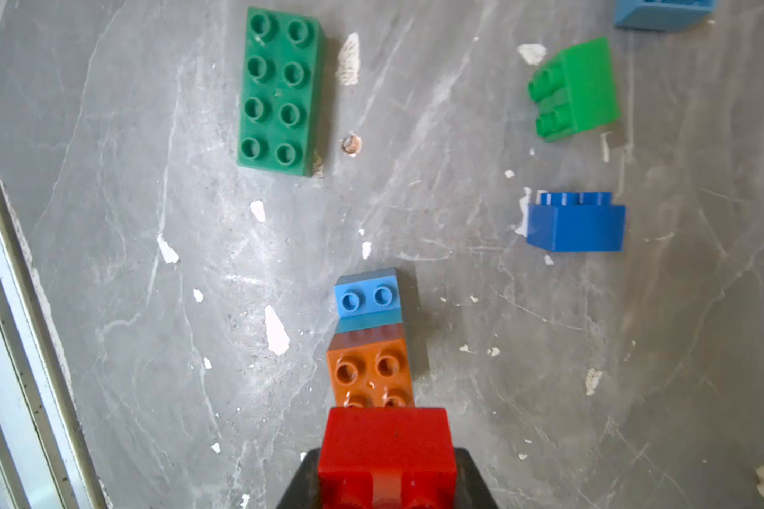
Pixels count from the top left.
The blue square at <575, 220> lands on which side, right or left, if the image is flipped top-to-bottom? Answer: Right
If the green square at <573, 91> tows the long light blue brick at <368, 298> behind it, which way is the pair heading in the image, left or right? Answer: Right
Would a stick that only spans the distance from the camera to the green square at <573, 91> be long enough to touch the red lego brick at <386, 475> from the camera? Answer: Yes
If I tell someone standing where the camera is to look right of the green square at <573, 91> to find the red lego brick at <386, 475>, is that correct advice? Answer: No
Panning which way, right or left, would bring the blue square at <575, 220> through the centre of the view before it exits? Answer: Right
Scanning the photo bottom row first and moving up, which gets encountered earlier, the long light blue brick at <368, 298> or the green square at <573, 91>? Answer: The long light blue brick
